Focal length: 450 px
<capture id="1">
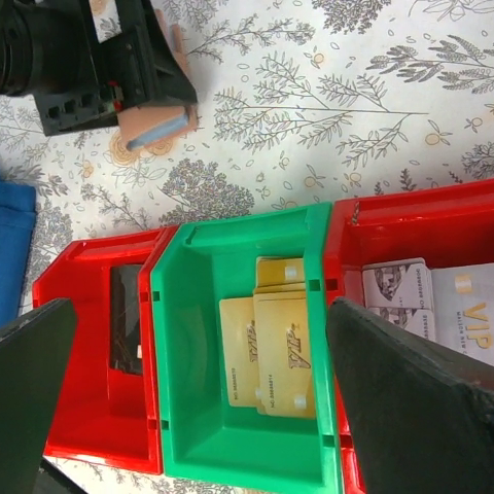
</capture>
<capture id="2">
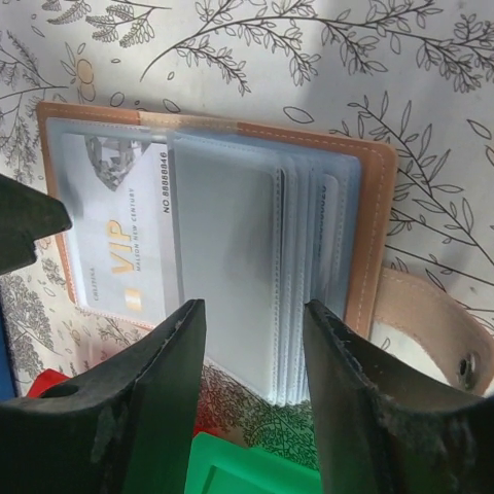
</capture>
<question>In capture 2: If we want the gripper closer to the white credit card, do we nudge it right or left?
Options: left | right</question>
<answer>left</answer>
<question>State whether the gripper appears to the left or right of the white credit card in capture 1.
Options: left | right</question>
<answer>left</answer>
